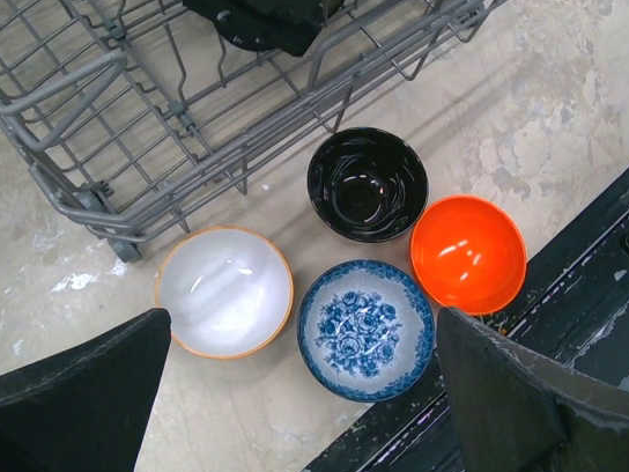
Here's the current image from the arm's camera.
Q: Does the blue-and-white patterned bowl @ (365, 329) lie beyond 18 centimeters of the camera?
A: Yes.
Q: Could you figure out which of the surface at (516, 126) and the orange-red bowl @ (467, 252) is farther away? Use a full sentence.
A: Between the surface at (516, 126) and the orange-red bowl @ (467, 252), the one lying at greater depth is the surface at (516, 126).
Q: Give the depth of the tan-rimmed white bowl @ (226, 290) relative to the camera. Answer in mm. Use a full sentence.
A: In this image, the depth of the tan-rimmed white bowl @ (226, 290) is roughly 412 millimeters.
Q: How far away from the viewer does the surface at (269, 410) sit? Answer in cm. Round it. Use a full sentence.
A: The estimated depth of the surface at (269, 410) from the camera is 40 centimeters.
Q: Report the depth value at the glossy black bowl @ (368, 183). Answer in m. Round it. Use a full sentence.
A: The z-distance from the camera to the glossy black bowl @ (368, 183) is 0.45 meters.
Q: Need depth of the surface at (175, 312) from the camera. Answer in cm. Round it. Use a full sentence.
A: The surface at (175, 312) sits 39 centimeters from the camera.
